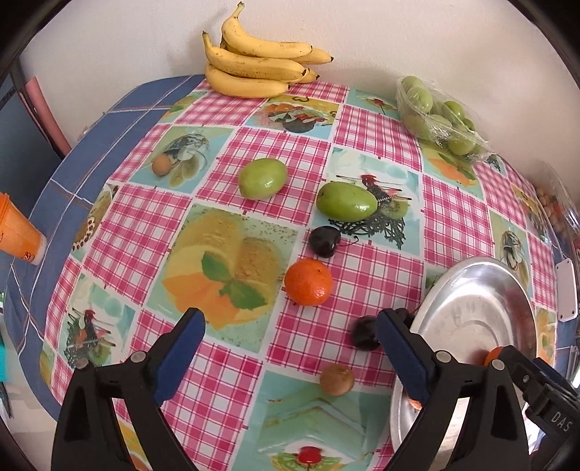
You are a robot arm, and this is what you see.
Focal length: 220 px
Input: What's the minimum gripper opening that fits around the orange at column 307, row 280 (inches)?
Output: 1.4 inches.
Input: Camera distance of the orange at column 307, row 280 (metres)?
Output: 0.157 metres.
